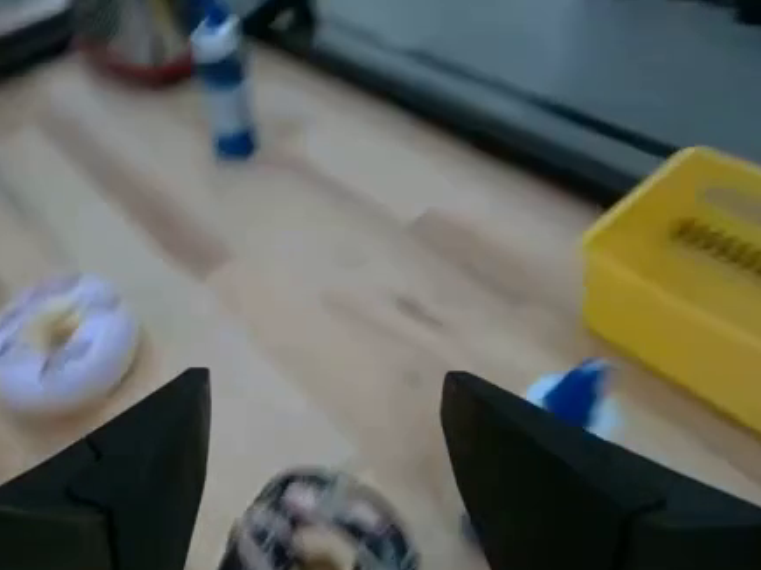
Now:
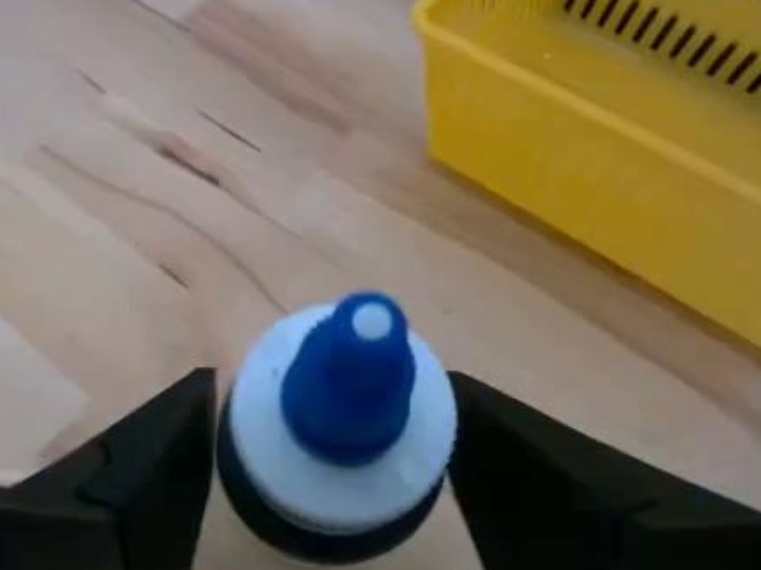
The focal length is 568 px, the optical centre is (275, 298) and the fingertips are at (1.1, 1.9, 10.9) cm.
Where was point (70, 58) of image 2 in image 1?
[340, 242]
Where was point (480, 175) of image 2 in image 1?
[623, 342]
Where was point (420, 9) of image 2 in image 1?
[589, 236]
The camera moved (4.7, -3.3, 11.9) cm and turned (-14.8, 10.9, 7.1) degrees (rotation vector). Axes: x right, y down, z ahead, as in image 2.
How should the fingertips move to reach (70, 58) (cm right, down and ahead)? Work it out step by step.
Match in image 1: (340, 242)
Lens distortion: small
Without the rotation = (340, 242) rotated by (14.8, -10.9, -7.1) degrees = (214, 85)
Disparity in x = 214 - 70 = 144 px
Pixels from centre = 214 - 275 = -61 px
Depth = (focal length * move right - pixels from centre * move ahead) / disparity = (568 * 4.7 - (-61) * 11.9) / 144 = (2669.6 - (-725.9)) / 144 = 3395.5 / 144 = 23.6 cm
Right of the camera: about -8.6 cm
Down from the camera: about -10.1 cm
From the fingertips = (right, down, depth) - fingertips = (-8.6, -10.1, 23.6) - (1.1, 1.9, 10.9) = (-9.7, -12.0, 12.7) cm
Between the fingers? no
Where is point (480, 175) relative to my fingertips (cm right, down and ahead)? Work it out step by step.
Match in image 1: (623, 342)
Lens distortion: small
Without the rotation = (623, 342) rotated by (14.8, -10.9, -7.1) degrees = (488, 162)
Disparity in y = 162 - 175 = -13 px
Pixels from centre = 162 - 298 = -136 px
Depth = (focal length * move down - pixels from centre * move ahead) / disparity = (568 * (-3.3) - (-136) * 11.9) / (-13) = (-1874.4 - (-1618.4)) / (-13) = -256 / (-13) = 19.7 cm
Right of the camera = (x - centre x) * depth / focal length = (480 - 275) * 19.7 / 568 = 7.1 cm
Down from the camera = (y - centre y) * depth / focal length = (175 - 298) * 19.7 / 568 = -4.3 cm
From the fingertips = (right, down, depth) - fingertips = (7.1, -4.3, 19.7) - (1.1, 1.9, 10.9) = (6.0, -6.2, 8.8) cm
Between the fingers? no
